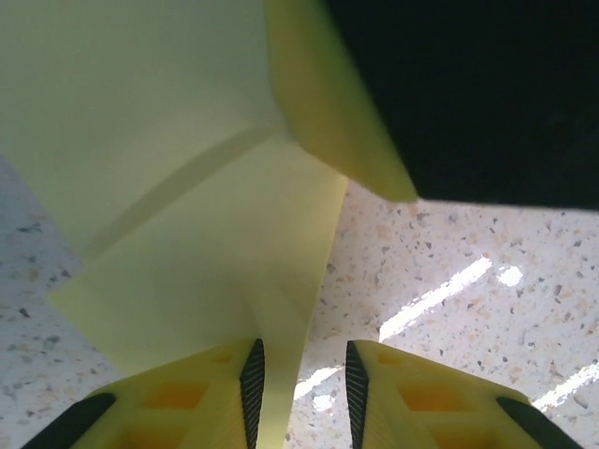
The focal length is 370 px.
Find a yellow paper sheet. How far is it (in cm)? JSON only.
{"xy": [142, 121], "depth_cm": 10.4}
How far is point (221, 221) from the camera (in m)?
0.109
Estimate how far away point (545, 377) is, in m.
0.120
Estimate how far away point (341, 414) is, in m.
0.118
